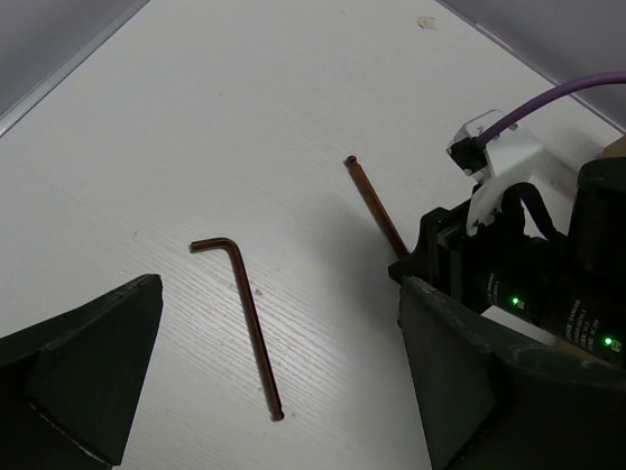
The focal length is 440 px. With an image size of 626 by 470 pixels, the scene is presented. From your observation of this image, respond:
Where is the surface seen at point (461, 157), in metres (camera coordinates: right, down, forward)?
(0.101, -0.053, 0.305)

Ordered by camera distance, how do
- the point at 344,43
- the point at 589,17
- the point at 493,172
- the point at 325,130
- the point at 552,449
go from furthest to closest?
1. the point at 589,17
2. the point at 344,43
3. the point at 325,130
4. the point at 493,172
5. the point at 552,449

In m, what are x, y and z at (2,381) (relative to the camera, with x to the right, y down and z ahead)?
(-0.050, 0.024, 0.069)

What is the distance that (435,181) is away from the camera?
1.625ft

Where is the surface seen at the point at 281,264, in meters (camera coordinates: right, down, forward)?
(-0.029, 0.026, 0.398)

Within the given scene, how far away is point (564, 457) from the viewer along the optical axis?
0.202ft

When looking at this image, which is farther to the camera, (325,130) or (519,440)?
(325,130)

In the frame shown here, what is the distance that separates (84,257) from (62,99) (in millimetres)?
150

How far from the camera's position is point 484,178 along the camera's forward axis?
0.30 m

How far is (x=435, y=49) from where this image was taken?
57.4 centimetres

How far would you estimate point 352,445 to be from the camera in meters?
0.36

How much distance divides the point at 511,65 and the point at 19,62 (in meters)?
0.59

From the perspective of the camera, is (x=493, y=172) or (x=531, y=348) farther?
(x=493, y=172)

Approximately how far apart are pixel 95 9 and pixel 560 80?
62.8 cm

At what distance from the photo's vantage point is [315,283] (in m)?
0.40

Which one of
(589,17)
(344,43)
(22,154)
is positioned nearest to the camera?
(22,154)

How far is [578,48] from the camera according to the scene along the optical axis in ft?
2.05

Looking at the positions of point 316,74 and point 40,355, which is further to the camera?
point 316,74

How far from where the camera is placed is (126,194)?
37.2 centimetres

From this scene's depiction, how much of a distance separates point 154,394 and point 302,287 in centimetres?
15.0

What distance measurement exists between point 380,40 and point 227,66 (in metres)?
0.21

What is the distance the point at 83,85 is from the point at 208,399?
0.30 meters

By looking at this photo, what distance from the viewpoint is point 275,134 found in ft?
1.46
